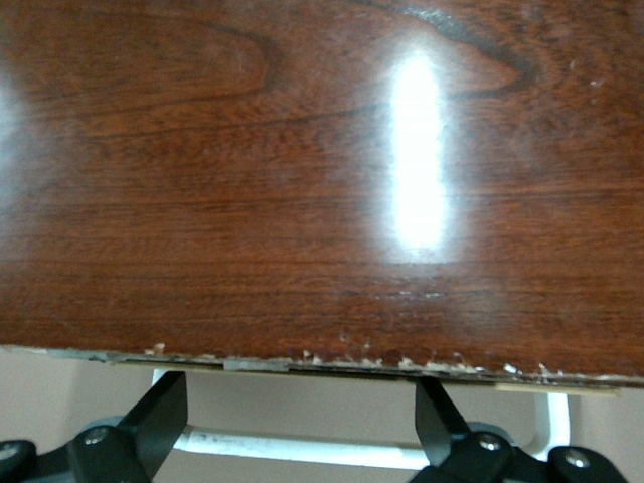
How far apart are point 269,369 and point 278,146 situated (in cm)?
7.5

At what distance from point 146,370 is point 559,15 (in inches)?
13.62

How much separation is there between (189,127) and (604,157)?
0.454ft

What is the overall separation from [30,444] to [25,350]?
3.3 centimetres

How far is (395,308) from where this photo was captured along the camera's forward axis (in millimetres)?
114

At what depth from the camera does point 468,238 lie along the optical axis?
118 mm

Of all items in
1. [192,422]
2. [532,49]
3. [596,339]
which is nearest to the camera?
[596,339]

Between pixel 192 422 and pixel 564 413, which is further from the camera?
pixel 192 422

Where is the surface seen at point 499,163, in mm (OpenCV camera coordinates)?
(56, -27, 125)

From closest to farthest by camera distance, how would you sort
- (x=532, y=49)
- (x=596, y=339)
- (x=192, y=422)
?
1. (x=596, y=339)
2. (x=532, y=49)
3. (x=192, y=422)

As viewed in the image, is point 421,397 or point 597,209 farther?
point 421,397

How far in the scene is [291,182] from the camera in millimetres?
128

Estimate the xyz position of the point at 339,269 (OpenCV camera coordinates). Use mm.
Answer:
(4, 7, 118)

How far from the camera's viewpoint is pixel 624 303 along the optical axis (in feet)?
0.360

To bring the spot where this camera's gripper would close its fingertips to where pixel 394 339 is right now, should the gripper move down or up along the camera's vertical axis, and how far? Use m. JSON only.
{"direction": "up", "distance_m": 0.036}

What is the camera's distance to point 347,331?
0.370 ft

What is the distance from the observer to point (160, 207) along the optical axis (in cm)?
12.9

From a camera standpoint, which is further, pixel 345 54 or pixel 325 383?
pixel 325 383

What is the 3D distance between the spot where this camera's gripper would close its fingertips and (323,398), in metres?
0.151

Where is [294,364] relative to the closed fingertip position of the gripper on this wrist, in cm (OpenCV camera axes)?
(0.1, -2.8, -5.1)

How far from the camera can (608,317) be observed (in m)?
0.109

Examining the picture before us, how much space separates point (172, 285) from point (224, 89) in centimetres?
7.3

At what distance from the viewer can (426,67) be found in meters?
0.138

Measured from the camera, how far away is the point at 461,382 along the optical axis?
14.2 centimetres

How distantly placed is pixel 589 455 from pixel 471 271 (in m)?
0.053

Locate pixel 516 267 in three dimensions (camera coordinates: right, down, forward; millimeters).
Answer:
(57, 6, 115)

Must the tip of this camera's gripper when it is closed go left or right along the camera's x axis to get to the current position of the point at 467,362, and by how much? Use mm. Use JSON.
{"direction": "right", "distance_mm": 50}
